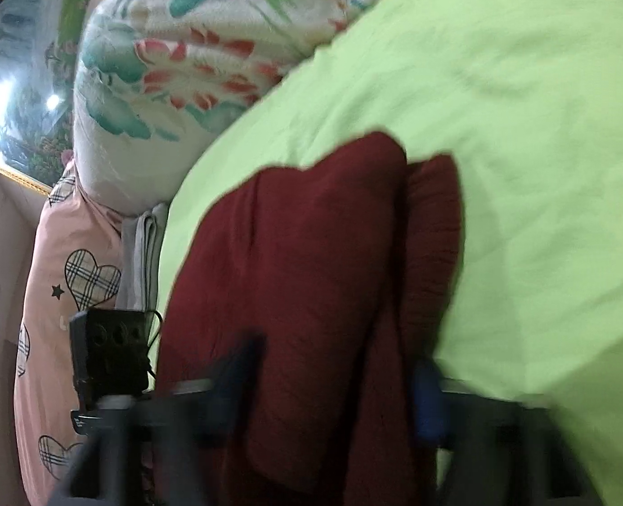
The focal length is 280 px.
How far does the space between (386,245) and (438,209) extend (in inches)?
1.10

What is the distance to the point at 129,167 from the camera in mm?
512

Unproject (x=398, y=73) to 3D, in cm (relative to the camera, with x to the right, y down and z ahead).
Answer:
(5.6, -12.1, 15.1)

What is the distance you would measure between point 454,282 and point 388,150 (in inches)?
2.50

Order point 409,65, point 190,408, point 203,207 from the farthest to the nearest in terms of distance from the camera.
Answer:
point 203,207
point 409,65
point 190,408

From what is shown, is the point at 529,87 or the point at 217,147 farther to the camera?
the point at 217,147

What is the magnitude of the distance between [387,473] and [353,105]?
0.21 metres

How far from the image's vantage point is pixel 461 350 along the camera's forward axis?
87 mm

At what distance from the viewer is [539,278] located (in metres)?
0.07

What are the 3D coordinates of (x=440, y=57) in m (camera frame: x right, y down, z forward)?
(0.076, -0.121, 0.125)

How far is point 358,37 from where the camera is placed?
20.6cm

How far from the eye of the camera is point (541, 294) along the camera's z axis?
0.225 ft

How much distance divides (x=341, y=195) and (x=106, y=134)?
1.879 feet

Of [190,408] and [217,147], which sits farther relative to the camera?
[217,147]

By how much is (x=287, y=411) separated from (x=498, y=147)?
0.13 m

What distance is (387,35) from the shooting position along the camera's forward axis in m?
0.17

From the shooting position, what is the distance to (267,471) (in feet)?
0.24

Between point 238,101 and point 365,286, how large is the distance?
39.2cm

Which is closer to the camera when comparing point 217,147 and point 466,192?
point 466,192

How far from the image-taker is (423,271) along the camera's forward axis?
99 mm

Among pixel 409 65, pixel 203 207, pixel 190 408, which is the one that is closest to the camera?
pixel 190 408

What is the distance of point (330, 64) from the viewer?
230mm

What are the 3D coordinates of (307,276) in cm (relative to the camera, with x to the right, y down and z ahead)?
(-0.1, 0.9, 10.1)
